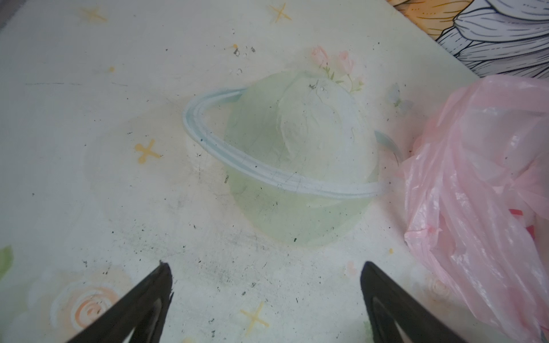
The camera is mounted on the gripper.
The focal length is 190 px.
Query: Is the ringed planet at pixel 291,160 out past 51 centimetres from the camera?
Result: no
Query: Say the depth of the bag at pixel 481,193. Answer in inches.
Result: Roughly 7.6 inches from the viewpoint.
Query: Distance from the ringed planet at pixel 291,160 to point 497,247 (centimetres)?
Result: Just about 21.3 centimetres.
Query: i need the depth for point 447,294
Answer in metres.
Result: The depth is 0.254 metres.
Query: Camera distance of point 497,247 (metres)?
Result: Somewhere near 0.186 metres.
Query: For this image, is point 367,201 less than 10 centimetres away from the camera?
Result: no
